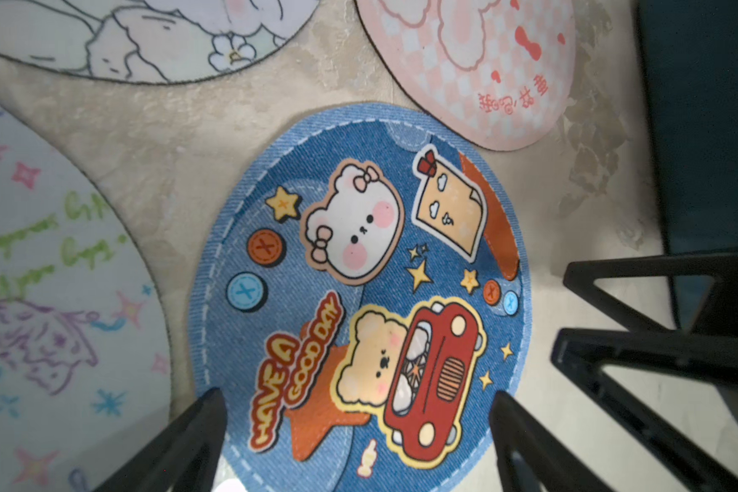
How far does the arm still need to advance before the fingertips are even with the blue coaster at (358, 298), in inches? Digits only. 1.5
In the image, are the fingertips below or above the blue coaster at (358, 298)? below
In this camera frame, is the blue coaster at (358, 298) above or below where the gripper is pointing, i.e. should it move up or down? up
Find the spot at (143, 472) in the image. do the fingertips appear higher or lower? higher
